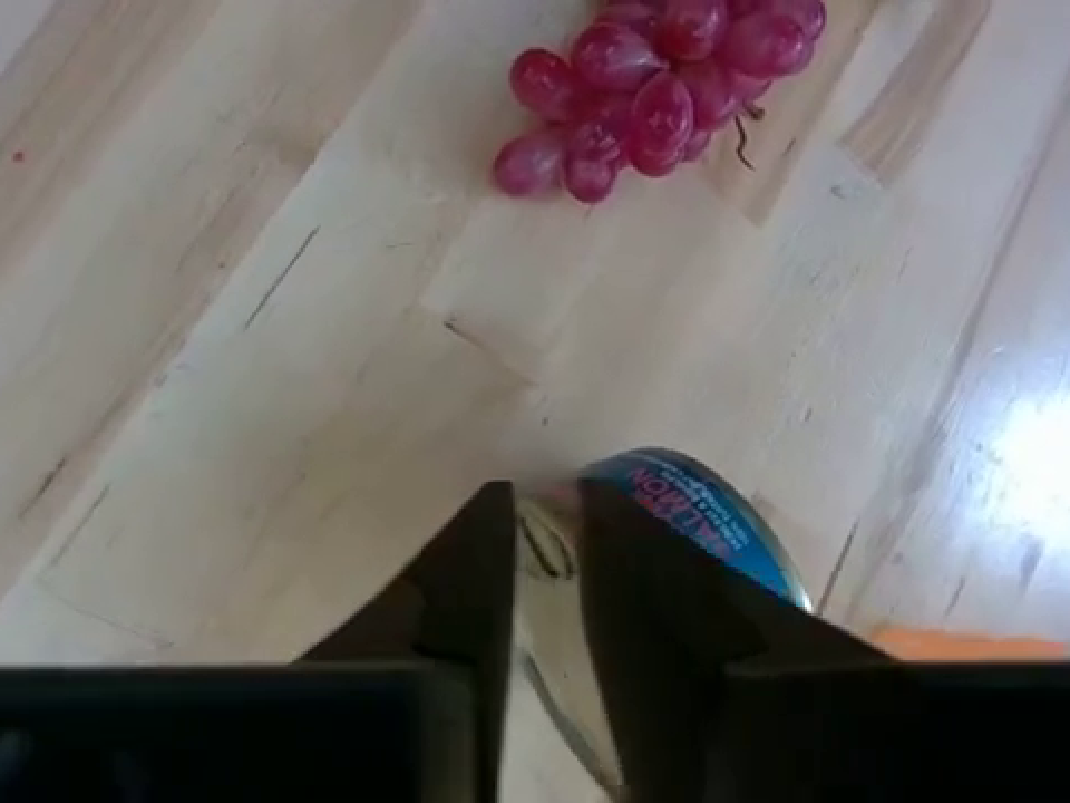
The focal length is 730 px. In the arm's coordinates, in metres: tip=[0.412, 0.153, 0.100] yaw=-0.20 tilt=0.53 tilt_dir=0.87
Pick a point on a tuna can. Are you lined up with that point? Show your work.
Tuna can: pixel (674, 487)
Spot straight below the gripper: (427, 492)
Gap right in the image ≈ 0.045 m
Gap up in the image ≈ 0.003 m
Image right, in the arm's axes = (cos(yaw), sin(yaw)) = (cos(-0.20), sin(-0.20)) = (0.980, -0.199)
Image up, in the arm's axes = (-sin(yaw), cos(yaw)) = (0.199, 0.980)
Move = gap right * image right + gap up * image up = 0.045 * (0.980, -0.199) + 0.003 * (0.199, 0.980) = (0.045, -0.006) m
Target = tip + move = (0.412, 0.153) + (0.045, -0.006) = (0.457, 0.147) m
Distance to move = sqrt(0.045^2 + (-0.006)^2) = 0.045 m
Lined up (within 0.02 m)? 0.045 >= 0.02, so no
